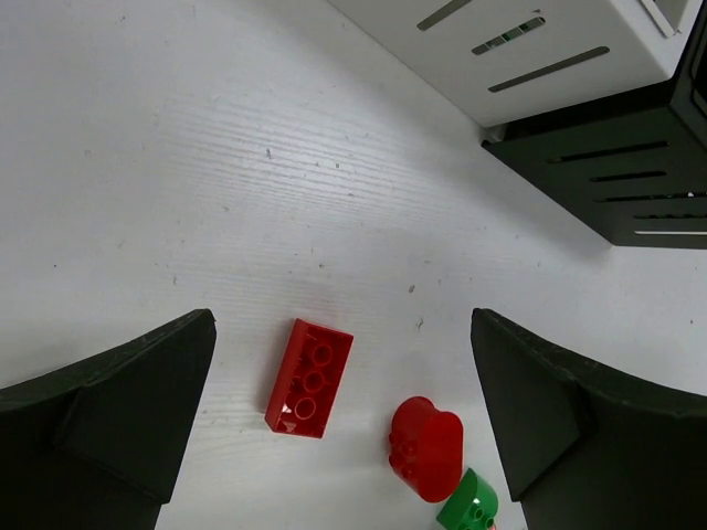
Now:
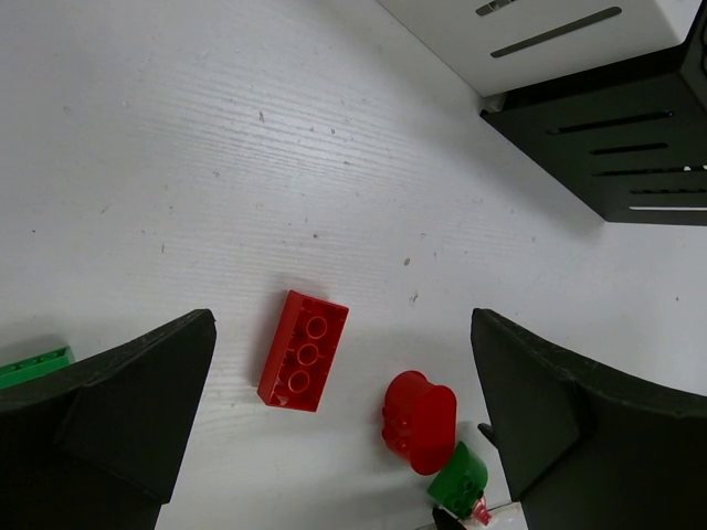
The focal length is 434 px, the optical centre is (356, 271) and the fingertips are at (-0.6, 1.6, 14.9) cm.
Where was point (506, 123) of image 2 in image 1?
[508, 152]
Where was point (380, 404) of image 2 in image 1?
[387, 431]
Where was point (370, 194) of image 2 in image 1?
[375, 224]
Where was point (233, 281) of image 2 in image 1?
[242, 310]
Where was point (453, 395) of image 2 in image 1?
[459, 421]
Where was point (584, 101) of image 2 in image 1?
[582, 132]
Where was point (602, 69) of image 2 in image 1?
[597, 102]
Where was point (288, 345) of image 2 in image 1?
[295, 372]
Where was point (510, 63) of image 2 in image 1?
[508, 97]
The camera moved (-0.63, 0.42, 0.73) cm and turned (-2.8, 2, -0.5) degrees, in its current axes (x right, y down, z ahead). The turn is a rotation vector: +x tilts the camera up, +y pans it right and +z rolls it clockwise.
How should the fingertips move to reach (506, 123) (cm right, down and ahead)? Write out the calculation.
Same point in image 1: (508, 152)
Lens distortion: small
Corrected for the turn = (508, 152) rotated by (2.8, -2, 0.5) degrees = (494, 132)
Parallax in x = 494 − 506 = -12 px
Pixels from centre = 494 − 356 = 138 px
Depth = (focal length × move right − pixels from centre × move ahead) / parallax = (434 × (-0.63) − 138 × 0.73) / (-12) = (-273.42 − 100.74) / (-12) = -374.16 / (-12) = 31.2 cm
Right of the camera = (x − centre x) × depth / focal length = (506 − 356) × 31.2 / 434 = 10.8 cm
Down from the camera = (y − centre y) × depth / focal length = (123 − 271) × 31.2 / 434 = -10.6 cm
From the fingertips = (right, down, depth) − fingertips = (10.8, -10.6, 31.2) − (-0.6, 1.6, 14.9) = (11.4, -12.2, 16.3) cm
Between the fingers? no
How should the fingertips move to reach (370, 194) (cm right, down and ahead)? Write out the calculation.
Same point in image 1: (375, 224)
Lens distortion: small, but the point shifts too little to triangulate reliably
Depth ≈ 27.5 cm
Right of the camera = (x − centre x) × depth / focal length = (370 − 356) × 27.5 / 434 = 0.9 cm
Down from the camera = (y − centre y) × depth / focal length = (194 − 271) × 27.5 / 434 = -4.9 cm
From the fingertips = (right, down, depth) − fingertips = (0.9, -4.9, 27.5) − (-0.6, 1.6, 14.9) = (1.5, -6.5, 12.6) cm
Between the fingers? no
